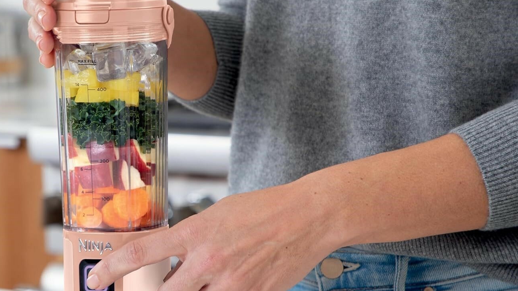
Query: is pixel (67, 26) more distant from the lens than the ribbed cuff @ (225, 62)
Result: nope
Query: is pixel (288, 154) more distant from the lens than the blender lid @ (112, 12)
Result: yep
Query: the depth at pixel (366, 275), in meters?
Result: approx. 0.925 meters
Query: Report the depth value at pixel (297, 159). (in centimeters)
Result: approx. 97.3 centimeters
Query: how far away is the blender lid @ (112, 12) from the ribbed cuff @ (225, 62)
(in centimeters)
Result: approx. 26.9 centimeters
